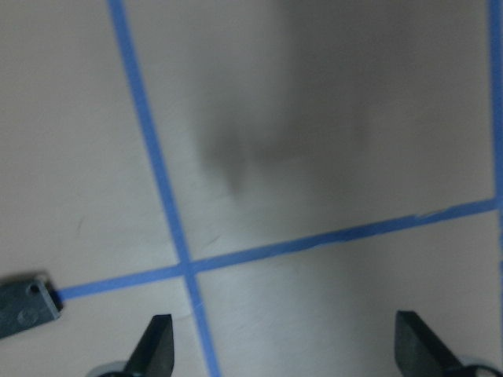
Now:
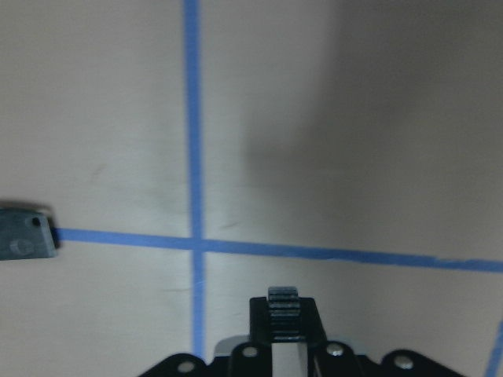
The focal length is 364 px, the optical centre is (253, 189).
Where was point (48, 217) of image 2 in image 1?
[45, 282]
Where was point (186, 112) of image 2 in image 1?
[142, 148]
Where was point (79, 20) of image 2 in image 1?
[28, 96]
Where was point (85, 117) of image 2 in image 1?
[54, 179]
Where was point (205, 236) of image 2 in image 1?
[192, 258]
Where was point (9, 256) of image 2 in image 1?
[18, 329]
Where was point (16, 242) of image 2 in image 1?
[21, 313]
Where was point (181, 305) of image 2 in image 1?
[191, 332]
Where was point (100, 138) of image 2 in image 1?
[72, 194]
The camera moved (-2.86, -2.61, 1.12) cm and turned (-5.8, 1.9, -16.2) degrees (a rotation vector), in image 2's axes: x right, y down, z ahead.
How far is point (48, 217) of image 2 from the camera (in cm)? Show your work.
Same point in image 1: (45, 282)
Lens distortion: small
Corrected for the turn = (45, 282) rotated by (5.8, -1.9, 16.2) degrees = (19, 182)
Shift in y = 182 − 217 = -35 px
Pixels from centre = 182 − 189 = -7 px
Depth = (focal length × move down − pixels from centre × move ahead) / shift = (364 × (-2.61) − (-7) × 1.12) / (-35) = (-950.04 − (-7.84)) / (-35) = -942.2 / (-35) = 26.9 cm
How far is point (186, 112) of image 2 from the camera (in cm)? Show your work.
Same point in image 1: (142, 148)
Lens distortion: small
Corrected for the turn = (142, 148) rotated by (5.8, -1.9, 16.2) degrees = (148, 78)
Shift in x = 148 − 186 = -38 px
Pixels from centre = 148 − 253 = -105 px
Depth = (focal length × move right − pixels from centre × move ahead) / shift = (364 × (-2.86) − (-105) × 1.12) / (-38) = (-1041.04 − (-117.6)) / (-38) = -923.44 / (-38) = 24.3 cm
